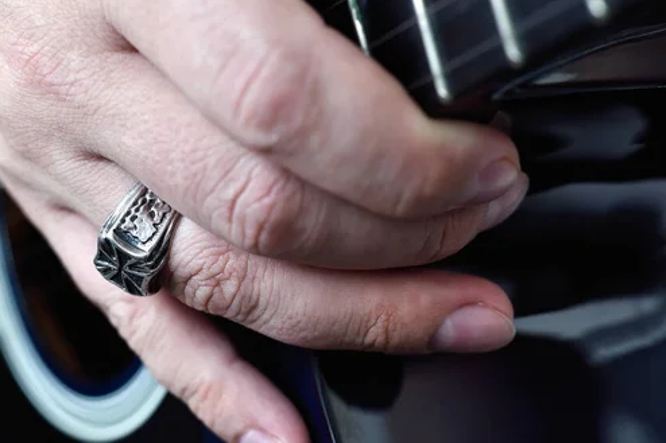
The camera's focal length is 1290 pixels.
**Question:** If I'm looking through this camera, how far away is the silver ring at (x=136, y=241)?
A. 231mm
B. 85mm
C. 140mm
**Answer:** A.

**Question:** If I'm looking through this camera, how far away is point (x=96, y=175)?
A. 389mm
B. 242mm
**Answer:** B.

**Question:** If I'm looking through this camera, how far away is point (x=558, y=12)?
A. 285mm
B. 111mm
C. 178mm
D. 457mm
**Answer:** C.

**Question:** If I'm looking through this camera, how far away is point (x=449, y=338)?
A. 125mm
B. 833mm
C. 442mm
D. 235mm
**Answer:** D.

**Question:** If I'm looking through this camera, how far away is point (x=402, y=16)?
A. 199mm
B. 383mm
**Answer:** A.

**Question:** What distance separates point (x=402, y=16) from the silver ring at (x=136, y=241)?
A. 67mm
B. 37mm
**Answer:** A.

